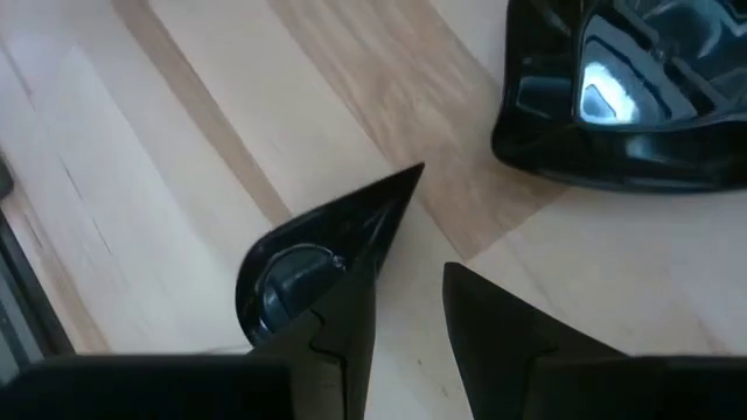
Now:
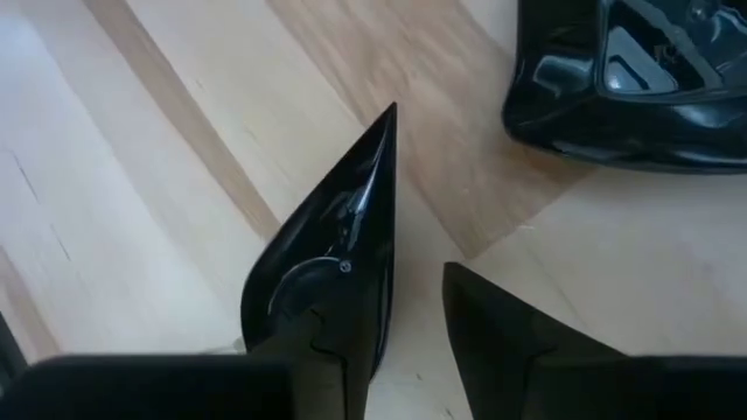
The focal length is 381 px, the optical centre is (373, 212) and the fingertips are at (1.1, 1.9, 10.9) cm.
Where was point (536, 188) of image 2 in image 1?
[521, 201]
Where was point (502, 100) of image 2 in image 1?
[492, 126]
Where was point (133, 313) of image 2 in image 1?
[164, 300]
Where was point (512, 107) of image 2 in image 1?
[500, 134]
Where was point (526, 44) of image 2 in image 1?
[512, 79]
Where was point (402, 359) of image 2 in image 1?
[401, 345]
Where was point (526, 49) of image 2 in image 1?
[512, 83]
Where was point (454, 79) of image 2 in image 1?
[453, 105]
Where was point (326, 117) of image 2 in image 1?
[341, 134]
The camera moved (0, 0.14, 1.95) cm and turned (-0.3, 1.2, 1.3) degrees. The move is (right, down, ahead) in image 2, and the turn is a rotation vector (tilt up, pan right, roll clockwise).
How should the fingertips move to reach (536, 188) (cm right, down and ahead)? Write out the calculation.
Match in image 1: (521, 201)
Lens distortion: small
Corrected for the turn = (521, 201) rotated by (0.3, -1.2, -1.3) degrees = (512, 196)
Disparity in x = 512 - 536 = -24 px
Pixels from centre = 512 - 373 = 139 px
Depth = (focal length × move right - pixels from centre × move ahead) / disparity = (381 × 0 - 139 × 1.95) / (-24) = (0 - 271.05) / (-24) = -271.05 / (-24) = 11.3 cm
Right of the camera = (x - centre x) × depth / focal length = (536 - 373) × 11.3 / 381 = 4.8 cm
Down from the camera = (y - centre y) × depth / focal length = (188 - 212) × 11.3 / 381 = -0.7 cm
From the fingertips = (right, down, depth) - fingertips = (4.8, -0.7, 11.3) - (1.1, 1.9, 10.9) = (3.7, -2.6, 0.4) cm
Between the fingers? no
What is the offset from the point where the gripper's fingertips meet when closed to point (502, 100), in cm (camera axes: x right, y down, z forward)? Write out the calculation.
Match in image 1: (492, 126)
Lens distortion: small
Corrected for the turn = (492, 126) rotated by (0.3, -1.2, -1.3) degrees = (481, 122)
Disparity in y = 122 - 100 = 22 px
Pixels from centre = 122 - 212 = -90 px
Depth = (focal length × move down - pixels from centre × move ahead) / disparity = (381 × 0.14 - (-90) × 1.95) / 22 = (53.34 - (-175.5)) / 22 = 228.84 / 22 = 10.4 cm
Right of the camera = (x - centre x) × depth / focal length = (502 - 373) × 10.4 / 381 = 3.5 cm
Down from the camera = (y - centre y) × depth / focal length = (100 - 212) × 10.4 / 381 = -3.1 cm
From the fingertips = (right, down, depth) - fingertips = (3.5, -3.1, 10.4) - (1.1, 1.9, 10.9) = (2.4, -5.0, -0.5) cm
Between the fingers? no
